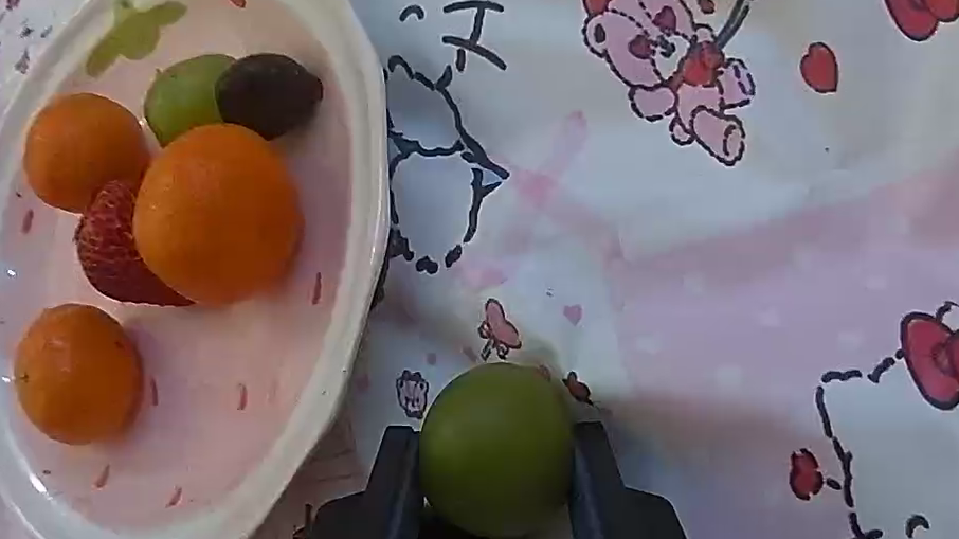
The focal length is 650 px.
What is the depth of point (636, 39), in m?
0.133
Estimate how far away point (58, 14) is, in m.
0.219
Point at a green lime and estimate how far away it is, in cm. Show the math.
Location: (500, 433)
Edge pixels: (495, 363), (495, 538)
Apparent span = 538 - 363 = 175 px
Actual span ~ 3.2 cm
Depth = focal length * actual span / apparent span = 650 * 3.2 / 175 = 11.9 cm
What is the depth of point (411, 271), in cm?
14.1
